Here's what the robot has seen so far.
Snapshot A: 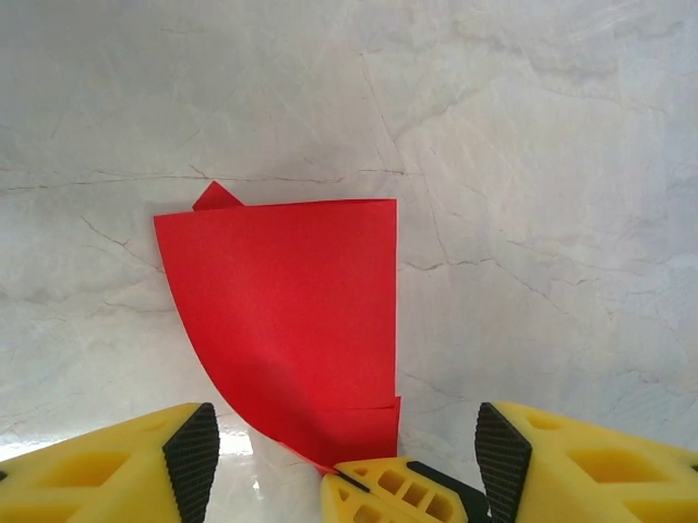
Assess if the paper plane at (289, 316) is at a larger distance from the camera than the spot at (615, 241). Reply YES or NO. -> NO
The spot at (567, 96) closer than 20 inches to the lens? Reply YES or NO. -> YES
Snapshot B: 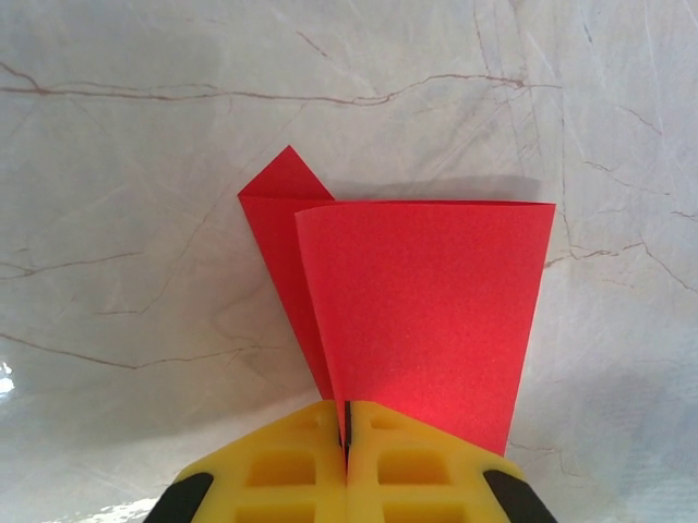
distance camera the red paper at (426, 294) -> The depth is 4.2 inches.
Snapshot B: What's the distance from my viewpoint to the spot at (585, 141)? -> Close to 4.6 inches.
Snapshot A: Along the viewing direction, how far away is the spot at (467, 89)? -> 9.1 inches from the camera.
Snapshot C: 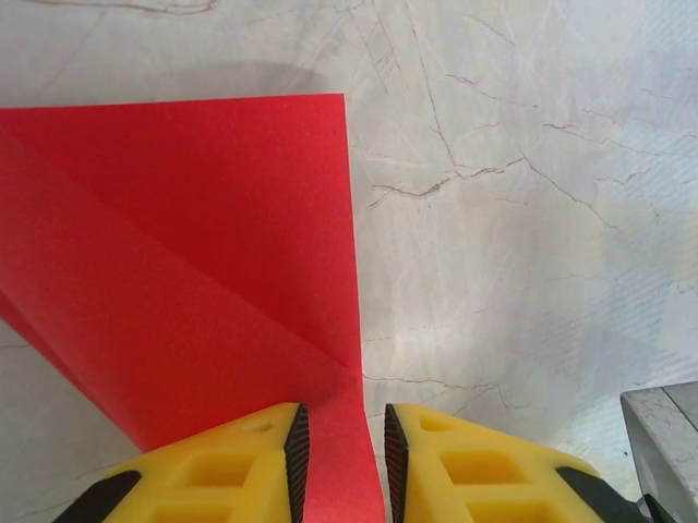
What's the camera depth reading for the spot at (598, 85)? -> Looks like 6.6 inches.
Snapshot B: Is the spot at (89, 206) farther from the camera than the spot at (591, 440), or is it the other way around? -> The spot at (591, 440) is farther.
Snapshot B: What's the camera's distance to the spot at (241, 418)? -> Approximately 3.9 inches.
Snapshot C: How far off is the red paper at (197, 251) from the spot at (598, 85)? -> Roughly 6.7 inches.
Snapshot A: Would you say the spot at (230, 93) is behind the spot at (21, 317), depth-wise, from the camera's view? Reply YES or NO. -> YES
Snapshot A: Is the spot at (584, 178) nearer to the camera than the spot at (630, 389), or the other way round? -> That would be the spot at (584, 178).
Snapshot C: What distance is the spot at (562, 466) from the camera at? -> It's 2.5 inches away.
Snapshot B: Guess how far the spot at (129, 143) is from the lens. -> It's roughly 2.8 inches from the lens.
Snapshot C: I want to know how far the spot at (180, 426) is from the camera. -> That's 3.5 inches.
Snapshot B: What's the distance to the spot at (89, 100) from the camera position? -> The depth is 2.6 inches.
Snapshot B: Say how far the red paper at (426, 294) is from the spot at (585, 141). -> About 2.4 inches, straight-line.
